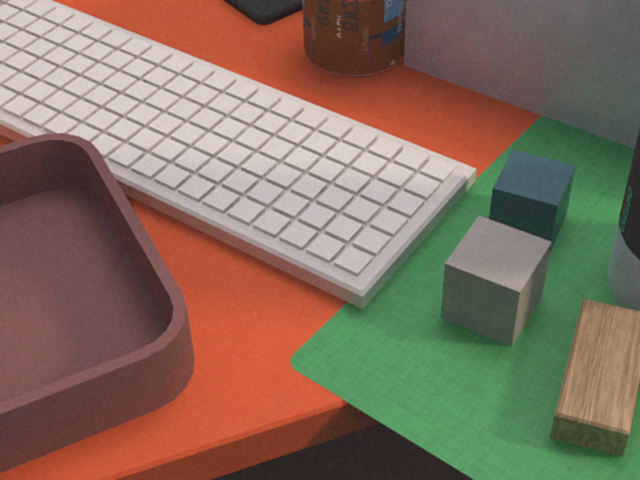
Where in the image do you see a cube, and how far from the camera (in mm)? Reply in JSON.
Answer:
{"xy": [494, 280], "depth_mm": 559}

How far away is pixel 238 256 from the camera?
2.089 ft

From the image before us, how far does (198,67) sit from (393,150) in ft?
0.527

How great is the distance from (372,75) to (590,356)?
0.972 ft

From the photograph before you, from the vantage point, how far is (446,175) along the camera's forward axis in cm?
65.9

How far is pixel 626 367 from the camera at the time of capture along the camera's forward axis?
1.783ft

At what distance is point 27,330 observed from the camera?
594mm

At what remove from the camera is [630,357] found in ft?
1.798

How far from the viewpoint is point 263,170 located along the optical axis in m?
0.666

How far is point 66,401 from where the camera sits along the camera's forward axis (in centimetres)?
52.1

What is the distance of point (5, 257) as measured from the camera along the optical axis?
63.6 cm

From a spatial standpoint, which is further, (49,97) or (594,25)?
(49,97)

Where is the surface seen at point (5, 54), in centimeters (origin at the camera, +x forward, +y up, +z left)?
(76.4, 13.1, 22.2)

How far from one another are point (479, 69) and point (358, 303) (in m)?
0.221

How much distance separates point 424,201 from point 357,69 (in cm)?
15.1

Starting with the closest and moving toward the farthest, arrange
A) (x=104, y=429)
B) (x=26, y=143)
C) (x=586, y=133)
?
(x=104, y=429) → (x=26, y=143) → (x=586, y=133)

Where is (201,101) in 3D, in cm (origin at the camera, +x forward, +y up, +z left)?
(71.9, 9.2, 7.9)

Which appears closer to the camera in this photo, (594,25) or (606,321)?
(606,321)
